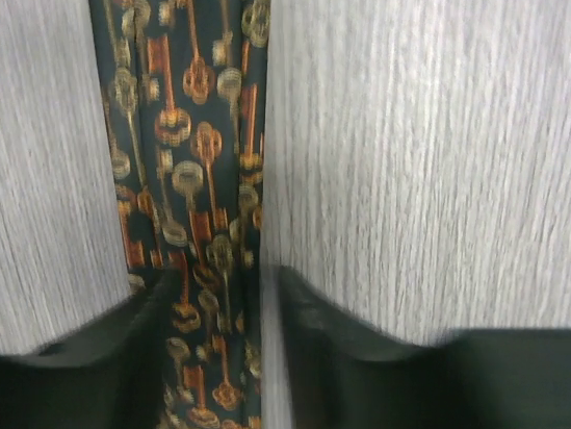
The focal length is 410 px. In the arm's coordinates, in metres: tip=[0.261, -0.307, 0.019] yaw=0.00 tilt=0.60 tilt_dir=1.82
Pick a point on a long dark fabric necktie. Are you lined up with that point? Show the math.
Long dark fabric necktie: at (181, 34)
Where the gripper would land if lowered vertically: (229, 272)
Gap right in the image ≈ -0.013 m
Gap up in the image ≈ 0.079 m
Image right, in the arm's axes = (cos(yaw), sin(yaw)) = (cos(0.00), sin(0.00)) = (1.000, 0.000)
Image up, in the arm's axes = (-sin(yaw), cos(yaw)) = (0.000, 1.000)
Move = gap right * image right + gap up * image up = -0.013 * (1.000, 0.000) + 0.079 * (0.000, 1.000) = (-0.013, 0.079) m
Goal = tip + move = (0.261, -0.307) + (-0.013, 0.079) = (0.248, -0.228) m
Distance to move = sqrt((-0.013)^2 + 0.079^2) = 0.080 m
Lined up (within 0.02 m)? 0.080 >= 0.02, so no
